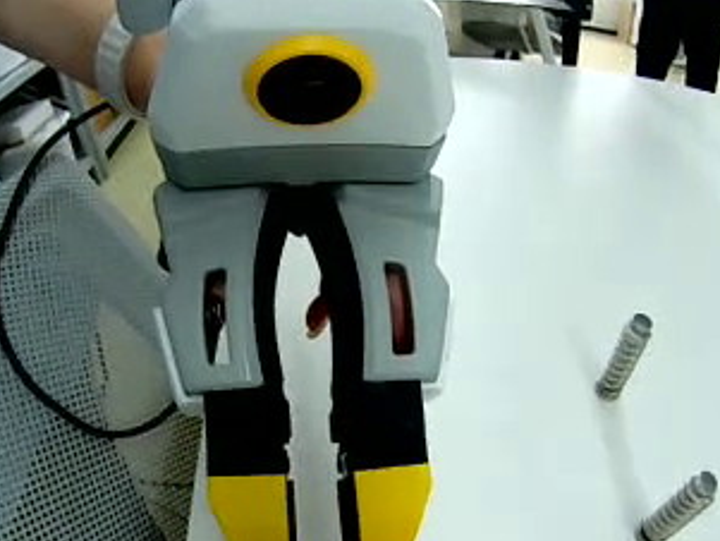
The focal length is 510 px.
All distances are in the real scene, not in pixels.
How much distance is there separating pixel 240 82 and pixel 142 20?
39 millimetres

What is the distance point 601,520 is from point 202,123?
9.45 inches

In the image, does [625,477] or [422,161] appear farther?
[625,477]

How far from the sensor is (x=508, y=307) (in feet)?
1.05

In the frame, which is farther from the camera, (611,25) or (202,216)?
(611,25)

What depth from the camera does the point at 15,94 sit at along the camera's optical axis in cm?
171.8

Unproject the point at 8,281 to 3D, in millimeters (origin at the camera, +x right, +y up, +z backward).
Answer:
(-171, 2, -206)

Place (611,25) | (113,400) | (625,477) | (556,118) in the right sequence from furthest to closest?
(611,25), (556,118), (113,400), (625,477)

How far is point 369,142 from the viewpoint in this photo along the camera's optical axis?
123 mm

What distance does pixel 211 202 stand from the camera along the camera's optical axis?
0.14 meters

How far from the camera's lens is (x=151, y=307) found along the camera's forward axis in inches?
11.52

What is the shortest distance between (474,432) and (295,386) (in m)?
0.10

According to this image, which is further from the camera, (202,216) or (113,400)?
(113,400)

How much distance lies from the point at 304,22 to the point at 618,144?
544mm

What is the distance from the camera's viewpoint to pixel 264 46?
93mm

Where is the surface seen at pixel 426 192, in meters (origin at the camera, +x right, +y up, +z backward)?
(0.020, 0.023, -0.148)

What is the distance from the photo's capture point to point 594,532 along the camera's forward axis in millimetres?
204

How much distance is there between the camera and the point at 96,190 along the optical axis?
0.863 feet

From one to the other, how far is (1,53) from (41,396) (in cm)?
189.8

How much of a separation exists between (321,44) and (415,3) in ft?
0.07

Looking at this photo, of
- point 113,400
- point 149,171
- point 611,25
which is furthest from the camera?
point 611,25

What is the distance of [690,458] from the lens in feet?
0.76

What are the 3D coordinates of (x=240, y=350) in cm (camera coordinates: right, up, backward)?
(-3.0, -2.0, -12.6)
